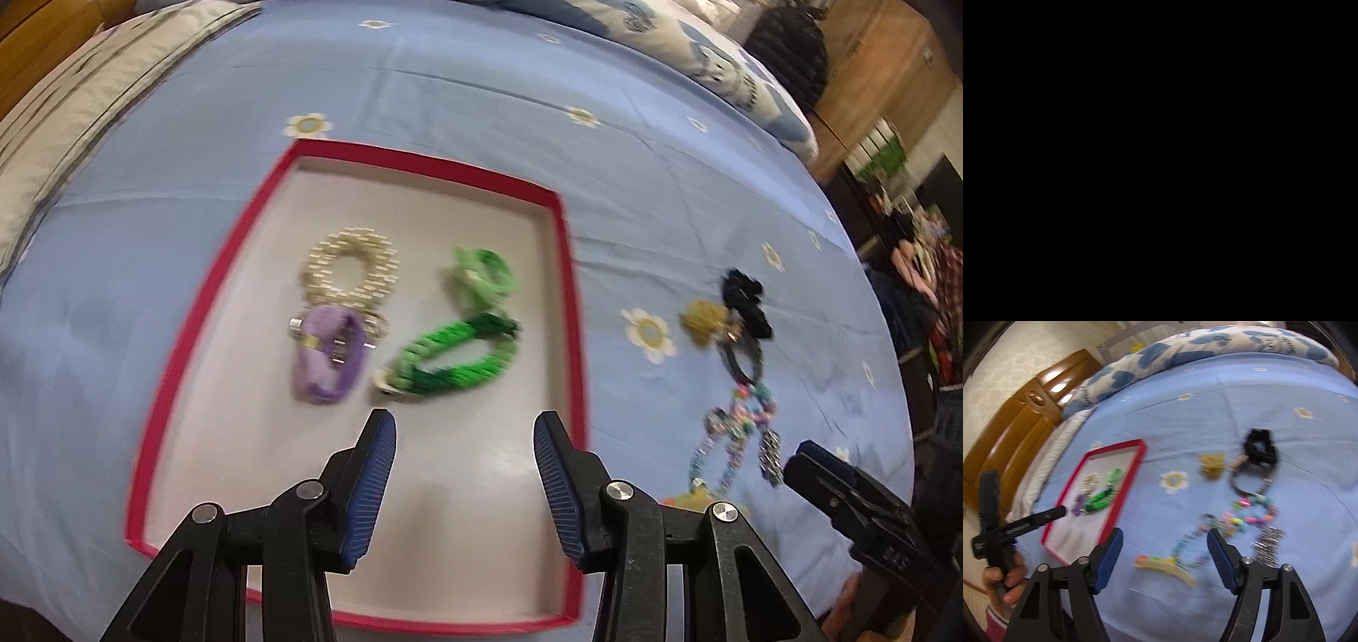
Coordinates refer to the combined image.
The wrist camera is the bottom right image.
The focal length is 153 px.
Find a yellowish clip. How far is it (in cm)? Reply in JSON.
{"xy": [1168, 567], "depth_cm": 16.3}
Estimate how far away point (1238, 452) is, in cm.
22.2
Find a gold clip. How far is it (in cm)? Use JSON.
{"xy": [1211, 466], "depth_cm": 20.7}
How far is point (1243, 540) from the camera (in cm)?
15.3
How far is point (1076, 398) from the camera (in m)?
0.76
